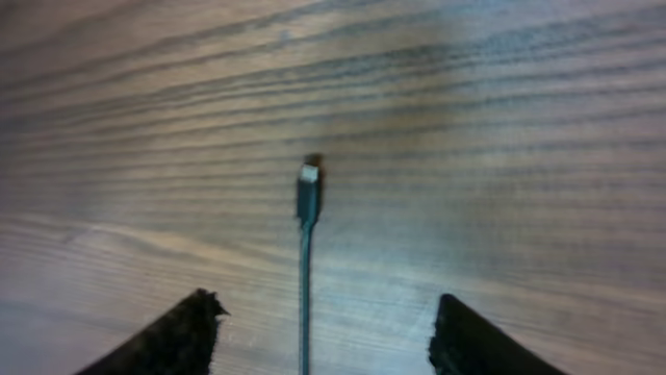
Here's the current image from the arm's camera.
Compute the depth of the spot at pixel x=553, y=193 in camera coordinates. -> approx. 13.6 cm
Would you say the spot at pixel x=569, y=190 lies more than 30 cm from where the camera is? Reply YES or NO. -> NO
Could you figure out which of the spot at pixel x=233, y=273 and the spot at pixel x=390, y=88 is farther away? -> the spot at pixel x=233, y=273
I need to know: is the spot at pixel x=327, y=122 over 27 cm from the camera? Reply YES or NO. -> NO
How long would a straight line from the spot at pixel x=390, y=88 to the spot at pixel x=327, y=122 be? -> approx. 3.0 cm
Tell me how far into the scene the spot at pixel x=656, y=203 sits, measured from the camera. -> approx. 12.9 cm
